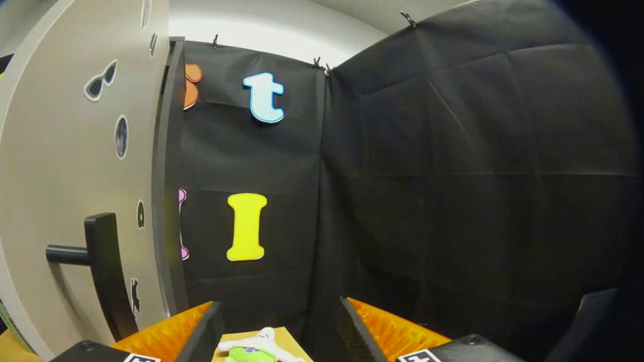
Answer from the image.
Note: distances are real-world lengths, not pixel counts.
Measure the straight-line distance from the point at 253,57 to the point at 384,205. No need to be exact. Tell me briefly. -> roughly 965 millimeters
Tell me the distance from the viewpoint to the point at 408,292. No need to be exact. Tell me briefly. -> 742 millimeters or so.
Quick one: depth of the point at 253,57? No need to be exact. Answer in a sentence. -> It's about 1038 millimeters away.
